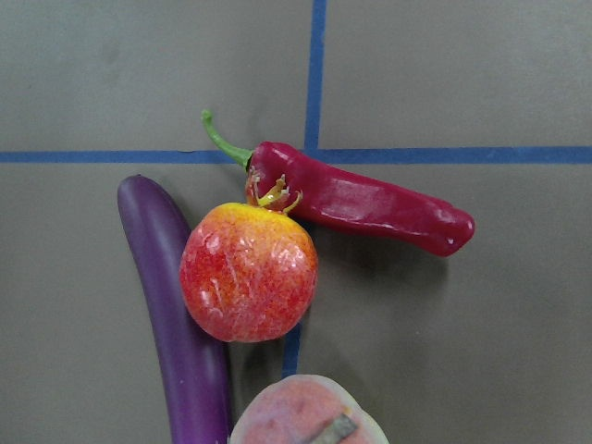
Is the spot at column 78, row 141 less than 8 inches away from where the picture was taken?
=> No.
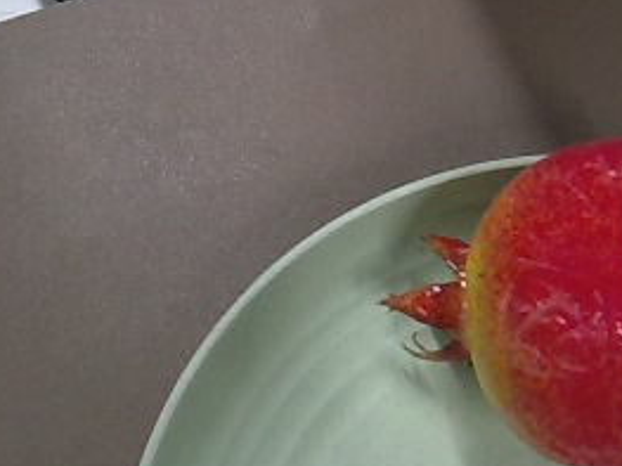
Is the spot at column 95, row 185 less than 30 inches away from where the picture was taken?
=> Yes.
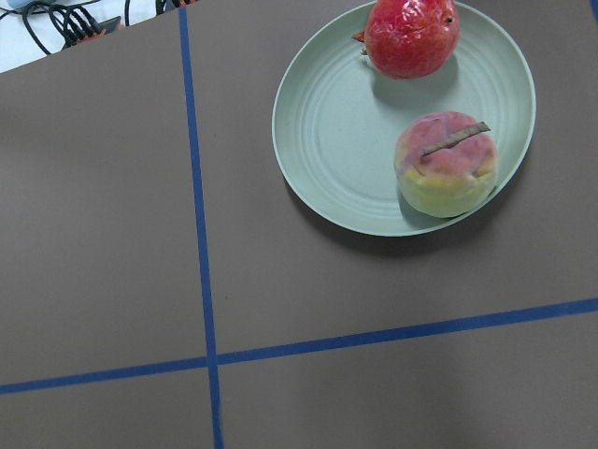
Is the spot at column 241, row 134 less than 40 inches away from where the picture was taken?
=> Yes.
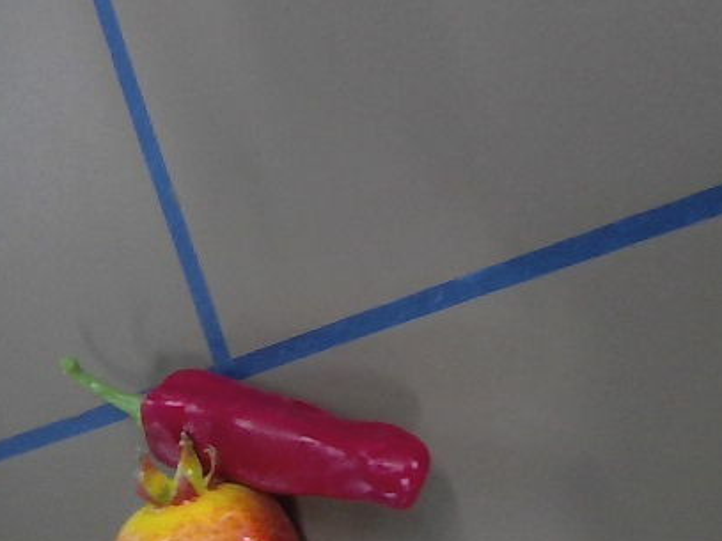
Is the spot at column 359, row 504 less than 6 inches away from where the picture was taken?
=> No.
